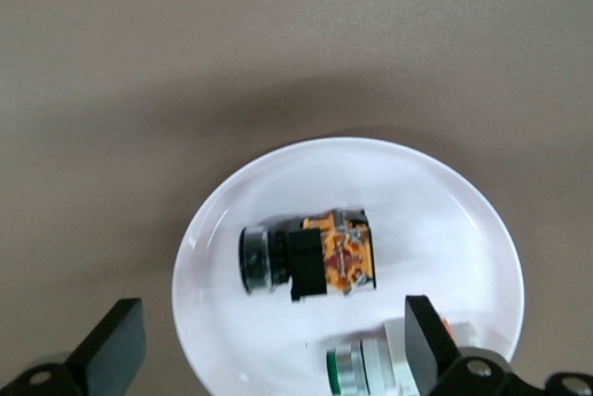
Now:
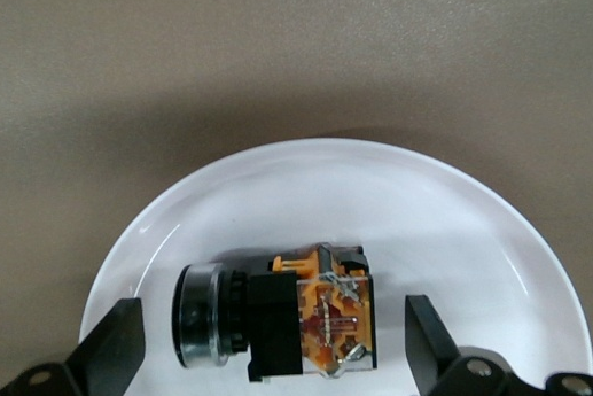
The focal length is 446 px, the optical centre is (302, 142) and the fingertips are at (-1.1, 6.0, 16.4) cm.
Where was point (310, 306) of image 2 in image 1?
[330, 249]
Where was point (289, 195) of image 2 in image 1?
[311, 176]
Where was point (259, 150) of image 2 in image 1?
[287, 148]
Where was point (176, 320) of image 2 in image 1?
[242, 262]
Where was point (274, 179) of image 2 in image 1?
[299, 166]
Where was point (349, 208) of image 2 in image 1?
[353, 182]
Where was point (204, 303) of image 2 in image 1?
[260, 251]
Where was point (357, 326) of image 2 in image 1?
[362, 261]
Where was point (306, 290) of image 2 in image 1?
[327, 239]
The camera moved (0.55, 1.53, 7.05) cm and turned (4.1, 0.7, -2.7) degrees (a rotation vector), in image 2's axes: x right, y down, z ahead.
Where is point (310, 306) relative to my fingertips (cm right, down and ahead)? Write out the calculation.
Match in image 1: (330, 249)
Lens distortion: small
Corrected for the turn = (330, 249) rotated by (-4.1, -0.7, 2.7) degrees = (319, 284)
Disparity in y = 284 - 306 = -22 px
Pixels from centre = 284 - 142 = 142 px
Depth = (focal length · move down - pixels from centre · move ahead) / disparity = (446 · 1.53 - 142 · 7.05) / (-22) = (682.38 - 1001.1) / (-22) = -318.72 / (-22) = 14.5 cm
Right of the camera = (x - centre x) · depth / focal length = (310 - 302) · 14.5 / 446 = 0.3 cm
Down from the camera = (y - centre y) · depth / focal length = (306 - 142) · 14.5 / 446 = 5.3 cm
From the fingertips = (right, down, depth) - fingertips = (0.3, 5.3, 14.5) - (-1.1, 6.0, 16.4) = (1.4, -0.7, -1.9) cm
Would closing now pinch that exact spot? yes
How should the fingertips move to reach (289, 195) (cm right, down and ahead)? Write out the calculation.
Match in image 1: (311, 176)
Lens distortion: small
Corrected for the turn = (311, 176) rotated by (-4.1, -0.7, 2.7) degrees = (303, 209)
Disparity in x = 303 - 289 = 14 px
Pixels from centre = 303 - 302 = 1 px
Depth = (focal length · move right - pixels from centre · move ahead) / disparity = (446 · 0.55 - 1 · 7.05) / 14 = (245.3 - 7.05) / 14 = 238.25 / 14 = 17.0 cm
Right of the camera = (x - centre x) · depth / focal length = (289 - 302) · 17.0 / 446 = -0.5 cm
Down from the camera = (y - centre y) · depth / focal length = (195 - 142) · 17.0 / 446 = 2.0 cm
From the fingertips = (right, down, depth) - fingertips = (-0.5, 2.0, 17.0) - (-1.1, 6.0, 16.4) = (0.6, -4.0, 0.6) cm
Would closing now pinch that exact spot? no
